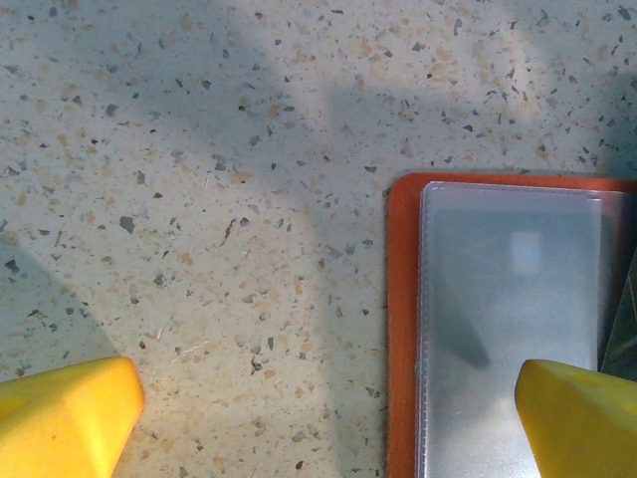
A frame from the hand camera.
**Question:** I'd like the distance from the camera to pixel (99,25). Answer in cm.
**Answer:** 9.7 centimetres

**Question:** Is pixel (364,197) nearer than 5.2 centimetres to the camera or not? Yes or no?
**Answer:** no

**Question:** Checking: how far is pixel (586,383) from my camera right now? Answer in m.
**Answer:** 0.077 metres

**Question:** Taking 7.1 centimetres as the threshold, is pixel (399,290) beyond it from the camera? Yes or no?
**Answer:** yes

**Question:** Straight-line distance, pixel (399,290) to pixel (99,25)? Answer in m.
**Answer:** 0.103 metres

